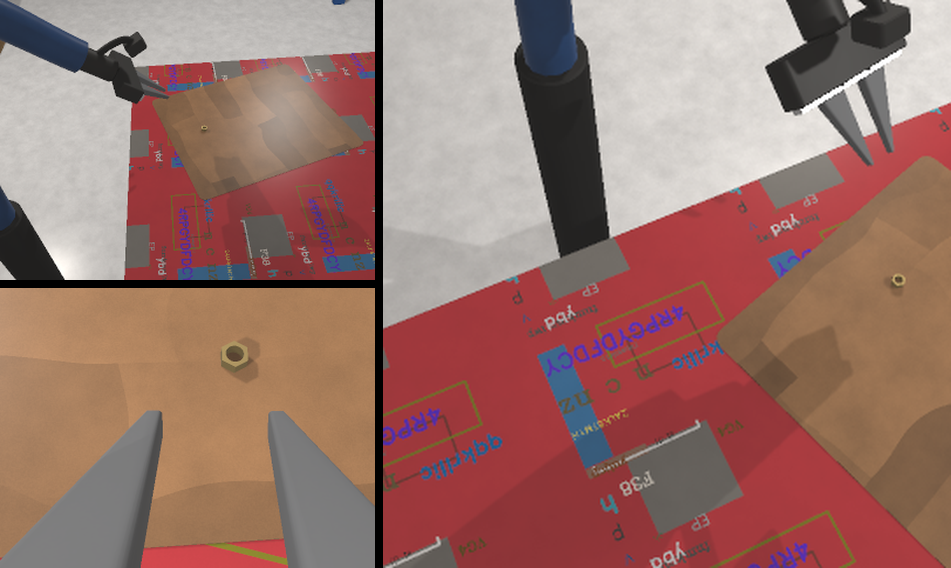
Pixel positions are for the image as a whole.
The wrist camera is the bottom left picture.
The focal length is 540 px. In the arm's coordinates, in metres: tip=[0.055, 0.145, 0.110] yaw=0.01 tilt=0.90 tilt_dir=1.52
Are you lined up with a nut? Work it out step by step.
Nut: pixel (238, 349)
Spot straight below the gripper: (192, 525)
Offset right in the image ≈ 0.020 m
Offset up in the image ≈ 0.086 m
Image right, in the arm's axes = (cos(yaw), sin(yaw)) = (cos(0.01), sin(0.01)) = (1.000, 0.010)
Image up, in the arm's axes = (-sin(yaw), cos(yaw)) = (-0.010, 1.000)
Move = offset right · image right + offset up · image up = 0.020 · (1.000, 0.010) + 0.086 · (-0.010, 1.000) = (0.019, 0.086) m
Target = tip + move = (0.055, 0.145) + (0.019, 0.086) = (0.074, 0.231) m
Length of the move = √(0.019² + 0.086²) = 0.088 m
Lined up (within 0.02 m)? 0.088 ≥ 0.02, so no
